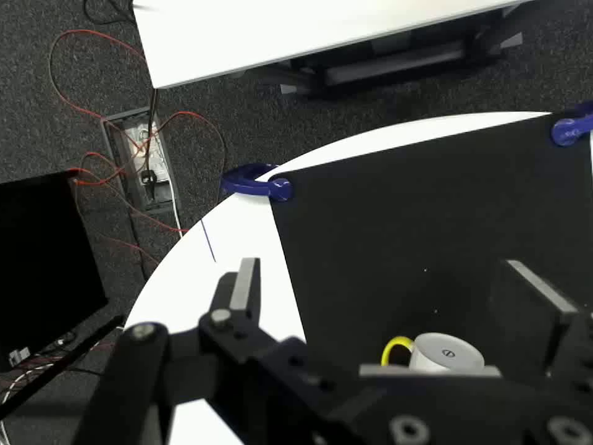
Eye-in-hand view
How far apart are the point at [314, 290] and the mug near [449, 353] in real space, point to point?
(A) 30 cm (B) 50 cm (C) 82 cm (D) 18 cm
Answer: (D) 18 cm
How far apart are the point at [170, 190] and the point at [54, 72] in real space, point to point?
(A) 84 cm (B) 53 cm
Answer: (B) 53 cm
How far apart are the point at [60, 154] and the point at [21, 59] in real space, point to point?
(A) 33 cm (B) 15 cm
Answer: (A) 33 cm
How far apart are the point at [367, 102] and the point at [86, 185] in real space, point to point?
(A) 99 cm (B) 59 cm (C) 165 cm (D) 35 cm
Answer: (A) 99 cm
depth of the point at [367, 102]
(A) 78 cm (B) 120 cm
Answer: (B) 120 cm
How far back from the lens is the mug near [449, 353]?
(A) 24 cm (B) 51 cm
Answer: (B) 51 cm
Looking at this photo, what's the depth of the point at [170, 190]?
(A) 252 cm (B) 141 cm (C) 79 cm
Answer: (B) 141 cm
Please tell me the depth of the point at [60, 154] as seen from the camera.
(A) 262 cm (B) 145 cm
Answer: (B) 145 cm
